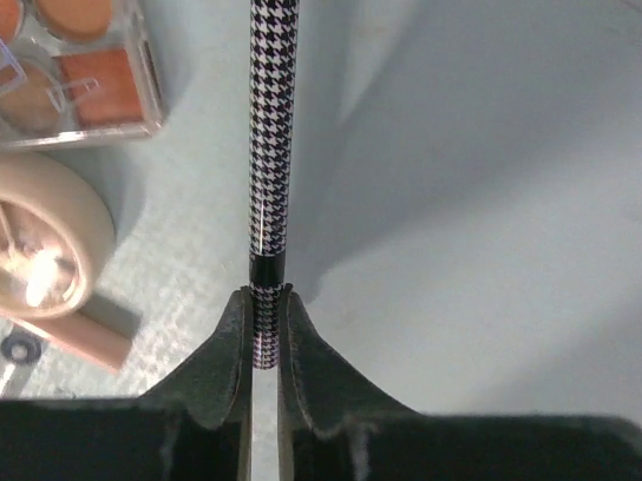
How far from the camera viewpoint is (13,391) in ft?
0.614

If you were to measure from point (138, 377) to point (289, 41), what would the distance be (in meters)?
0.144

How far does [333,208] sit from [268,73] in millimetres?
50

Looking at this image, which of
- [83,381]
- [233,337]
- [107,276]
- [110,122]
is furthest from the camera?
[83,381]

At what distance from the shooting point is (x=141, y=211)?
0.145 meters

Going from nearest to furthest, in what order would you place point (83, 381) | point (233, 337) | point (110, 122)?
1. point (233, 337)
2. point (110, 122)
3. point (83, 381)

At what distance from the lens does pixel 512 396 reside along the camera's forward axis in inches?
7.43

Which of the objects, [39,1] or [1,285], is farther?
[1,285]

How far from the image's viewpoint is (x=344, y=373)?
8.7cm

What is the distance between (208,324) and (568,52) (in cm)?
12.9

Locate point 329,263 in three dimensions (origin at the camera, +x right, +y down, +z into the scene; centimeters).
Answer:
(0.2, 0.7, 15.5)

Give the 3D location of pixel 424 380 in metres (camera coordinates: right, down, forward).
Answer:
(0.036, 0.050, 0.185)

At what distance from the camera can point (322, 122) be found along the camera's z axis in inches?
5.05

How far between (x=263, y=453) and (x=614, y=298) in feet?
0.402

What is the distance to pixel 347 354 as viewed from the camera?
0.585 feet

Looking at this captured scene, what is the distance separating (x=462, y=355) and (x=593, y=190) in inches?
2.69

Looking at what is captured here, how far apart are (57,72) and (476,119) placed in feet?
0.334

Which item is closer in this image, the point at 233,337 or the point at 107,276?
the point at 233,337

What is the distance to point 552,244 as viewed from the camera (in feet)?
0.488

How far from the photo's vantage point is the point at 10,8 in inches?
4.24

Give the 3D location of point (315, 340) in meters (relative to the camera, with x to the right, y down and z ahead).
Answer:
(-0.001, 0.020, 0.102)

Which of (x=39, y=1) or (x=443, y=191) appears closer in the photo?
(x=39, y=1)

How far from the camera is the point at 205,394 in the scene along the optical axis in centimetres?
7.4
